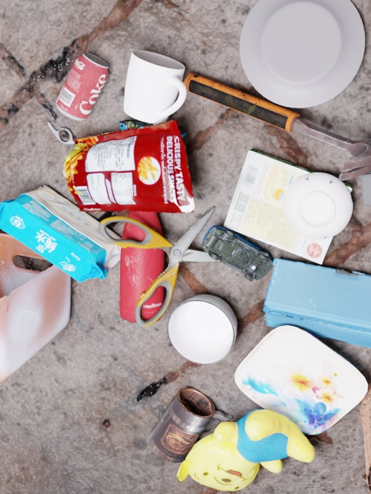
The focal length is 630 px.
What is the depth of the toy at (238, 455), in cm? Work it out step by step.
Edges: (177, 477), (299, 428)
Actual span across the view ≈ 22.5 cm
Apparent span = √((299 − 177)² + (477 − 428)²) = 131 px
Distance = focal length × actual span / apparent span = 630 × 22.5 / 131 = 108.2 cm
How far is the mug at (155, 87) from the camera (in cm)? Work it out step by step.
Edges: (154, 52), (154, 124)
Actual span across the view ≈ 10.8 cm
Apparent span = 124 − 52 = 72 px
Distance = focal length × actual span / apparent span = 630 × 10.8 / 72 = 94.5 cm
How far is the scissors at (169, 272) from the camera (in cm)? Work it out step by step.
Edges: (143, 223), (143, 326)
Actual span across the view ≈ 16.5 cm
Apparent span = 326 − 223 = 103 px
Distance = focal length × actual span / apparent span = 630 × 16.5 / 103 = 100.9 cm
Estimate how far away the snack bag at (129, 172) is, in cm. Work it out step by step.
Edges: (63, 169), (189, 169)
Actual span across the view ≈ 19.2 cm
Apparent span = 189 − 63 = 126 px
Distance = focal length × actual span / apparent span = 630 × 19.2 / 126 = 96.0 cm
